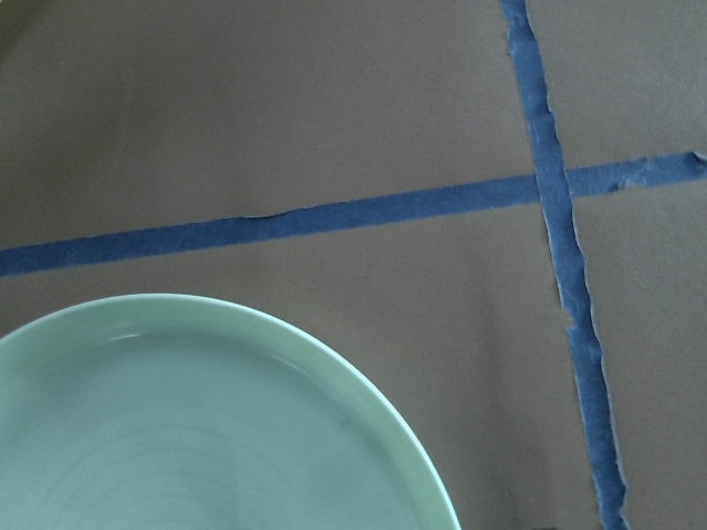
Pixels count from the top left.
Estimate how far point x=180, y=296 lies from point x=414, y=137 in the physical scene. In inches, please. A rough figure will do. Reply in plain English. Answer: About 4 inches, straight-line.
I'd like to know the distance between point x=213, y=157 and point x=206, y=22. In inches, please. A rough figure will do. Reply in plain English. Answer: Roughly 2 inches in a straight line.
Let me know whether point x=280, y=326 is farther from the camera than 10 inches. Answer: no
